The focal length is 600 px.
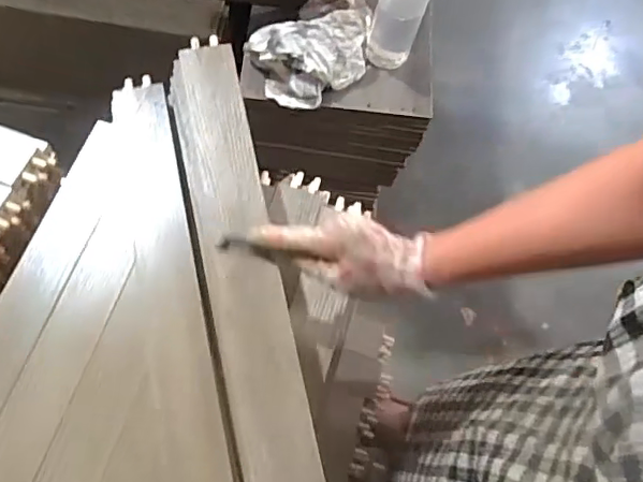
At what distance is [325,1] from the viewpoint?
78.3cm

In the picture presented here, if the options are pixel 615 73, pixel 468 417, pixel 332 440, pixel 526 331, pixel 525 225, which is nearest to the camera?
pixel 525 225

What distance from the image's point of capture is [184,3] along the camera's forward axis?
34.11 inches

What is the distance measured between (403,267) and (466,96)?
1.14m

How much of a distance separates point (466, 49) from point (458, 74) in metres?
0.09

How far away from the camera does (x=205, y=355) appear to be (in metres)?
0.63

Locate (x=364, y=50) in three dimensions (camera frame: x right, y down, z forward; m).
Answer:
(0.059, -0.265, 0.816)

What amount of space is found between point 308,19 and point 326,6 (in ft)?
0.10

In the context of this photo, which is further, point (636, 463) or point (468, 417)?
point (468, 417)

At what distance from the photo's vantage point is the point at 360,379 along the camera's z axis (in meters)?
0.87

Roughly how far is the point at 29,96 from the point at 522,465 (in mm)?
980

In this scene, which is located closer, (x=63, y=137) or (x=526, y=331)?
(x=63, y=137)

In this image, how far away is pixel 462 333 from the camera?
1.33 m

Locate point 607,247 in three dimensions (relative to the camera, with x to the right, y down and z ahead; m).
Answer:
(0.205, 0.003, 0.443)

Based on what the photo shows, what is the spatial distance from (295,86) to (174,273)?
1.058 feet

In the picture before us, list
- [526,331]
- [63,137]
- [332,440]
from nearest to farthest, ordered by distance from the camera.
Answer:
[332,440], [63,137], [526,331]

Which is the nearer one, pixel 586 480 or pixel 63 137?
pixel 586 480

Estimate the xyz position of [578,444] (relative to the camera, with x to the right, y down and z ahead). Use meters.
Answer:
(0.176, 0.139, 0.435)

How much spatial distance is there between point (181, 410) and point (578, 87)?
1319mm

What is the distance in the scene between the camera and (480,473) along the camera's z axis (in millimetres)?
531

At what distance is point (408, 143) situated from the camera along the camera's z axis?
0.88 metres

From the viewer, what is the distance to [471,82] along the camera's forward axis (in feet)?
5.05

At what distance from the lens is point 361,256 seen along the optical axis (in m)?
0.50
